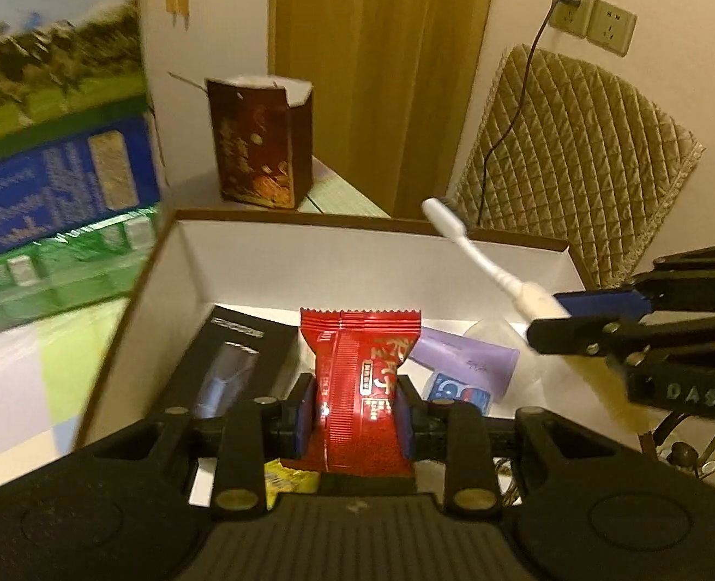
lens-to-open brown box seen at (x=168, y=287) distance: 300 mm
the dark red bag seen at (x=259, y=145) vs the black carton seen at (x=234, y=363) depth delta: 123 mm
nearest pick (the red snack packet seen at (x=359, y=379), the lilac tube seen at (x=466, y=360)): the red snack packet
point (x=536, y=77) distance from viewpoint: 629 mm
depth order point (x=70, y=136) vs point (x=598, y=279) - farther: point (x=598, y=279)
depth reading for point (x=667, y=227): 585 mm
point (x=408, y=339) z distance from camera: 148 mm
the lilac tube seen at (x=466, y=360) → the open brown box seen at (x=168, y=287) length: 245 mm
